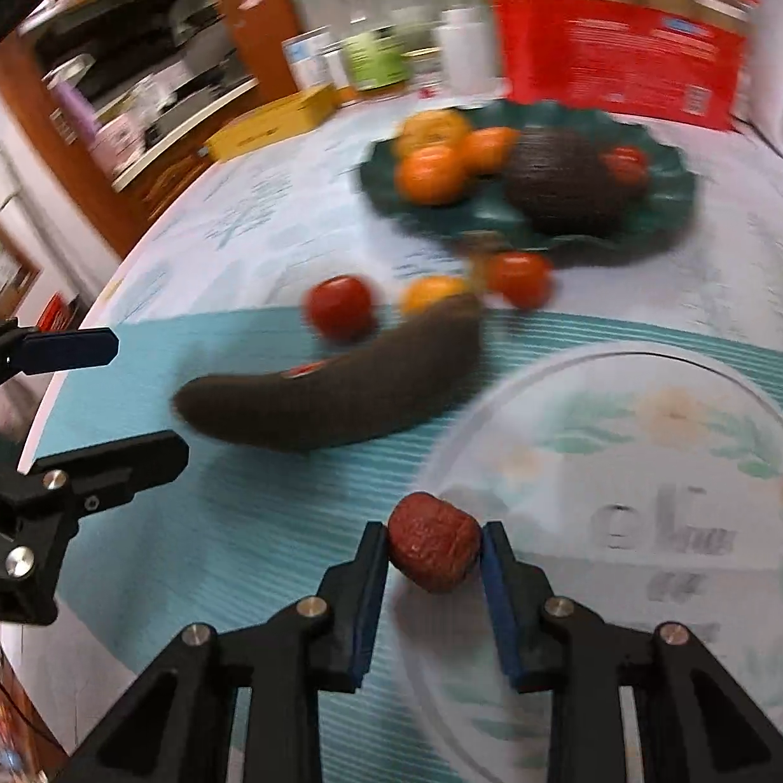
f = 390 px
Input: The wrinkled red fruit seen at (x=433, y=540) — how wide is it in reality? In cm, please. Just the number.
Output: 2.7
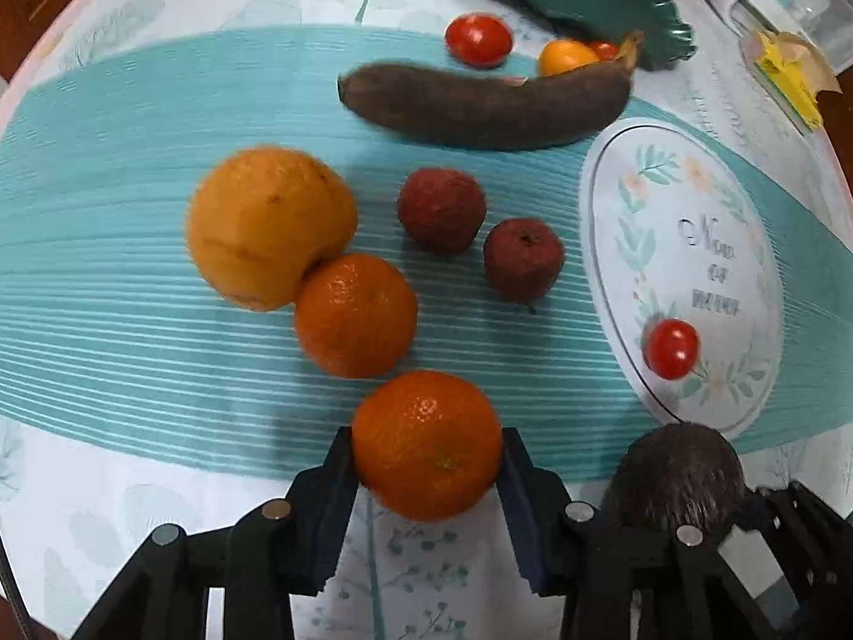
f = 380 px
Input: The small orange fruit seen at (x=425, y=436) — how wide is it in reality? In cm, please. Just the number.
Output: 4.2
